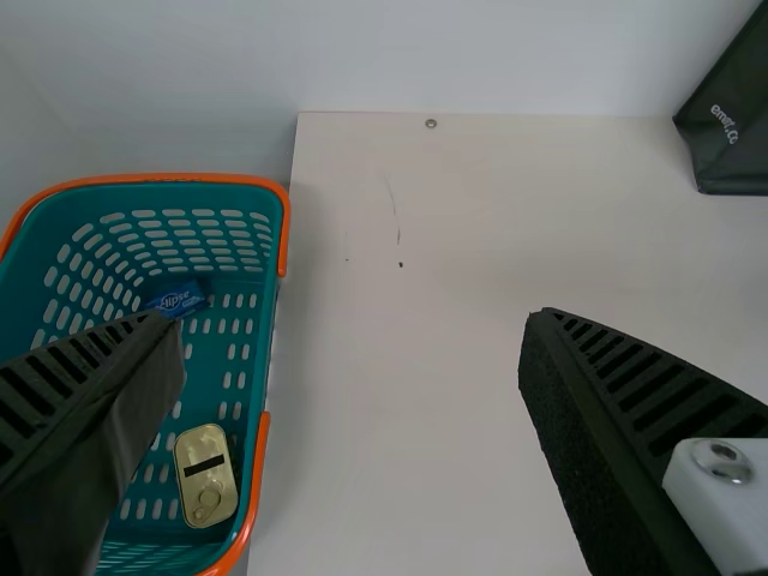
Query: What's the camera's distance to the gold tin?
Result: Roughly 48.6 cm from the viewpoint.
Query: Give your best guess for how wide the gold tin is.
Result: Close to 5.7 cm.
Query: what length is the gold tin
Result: About 9.9 cm, I think.
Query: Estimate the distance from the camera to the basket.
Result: Estimated at 59.4 cm.
